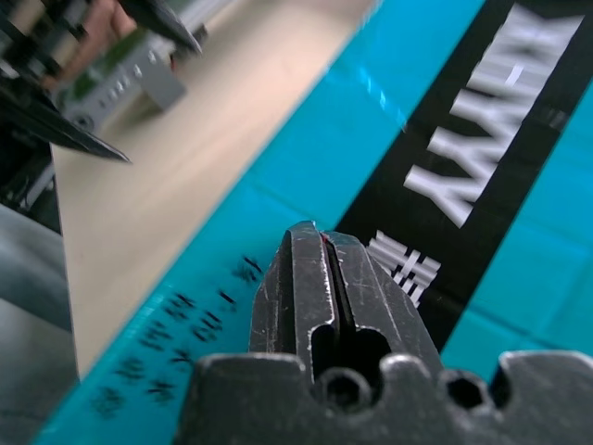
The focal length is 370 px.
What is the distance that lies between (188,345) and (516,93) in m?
0.131

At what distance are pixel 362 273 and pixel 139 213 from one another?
0.891 ft

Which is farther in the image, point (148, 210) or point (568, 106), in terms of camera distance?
point (148, 210)

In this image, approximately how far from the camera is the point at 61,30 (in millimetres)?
196

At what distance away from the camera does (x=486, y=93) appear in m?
0.123

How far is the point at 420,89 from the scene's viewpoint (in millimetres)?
128

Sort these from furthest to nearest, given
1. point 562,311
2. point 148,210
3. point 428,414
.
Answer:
point 148,210, point 562,311, point 428,414

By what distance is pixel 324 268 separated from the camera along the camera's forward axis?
0.072 metres

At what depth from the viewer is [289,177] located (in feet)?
0.413

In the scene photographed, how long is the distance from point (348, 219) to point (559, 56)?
88 millimetres

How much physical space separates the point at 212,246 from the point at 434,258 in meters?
0.069

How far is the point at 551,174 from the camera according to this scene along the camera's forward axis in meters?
0.107

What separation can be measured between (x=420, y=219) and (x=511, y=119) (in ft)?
0.150

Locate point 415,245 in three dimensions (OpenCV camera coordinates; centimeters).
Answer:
(3.7, 0.7, 11.0)

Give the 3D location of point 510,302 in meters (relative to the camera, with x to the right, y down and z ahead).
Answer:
(0.059, 0.022, 0.098)

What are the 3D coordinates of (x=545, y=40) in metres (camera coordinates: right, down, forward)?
(0.085, -0.061, 0.122)

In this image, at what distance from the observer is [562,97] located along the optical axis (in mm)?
115

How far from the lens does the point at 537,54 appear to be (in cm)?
12.2

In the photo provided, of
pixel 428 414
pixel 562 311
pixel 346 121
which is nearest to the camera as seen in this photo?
pixel 428 414

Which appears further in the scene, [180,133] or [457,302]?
[180,133]

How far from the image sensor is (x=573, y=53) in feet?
0.389

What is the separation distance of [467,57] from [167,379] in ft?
0.471

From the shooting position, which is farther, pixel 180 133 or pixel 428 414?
pixel 180 133
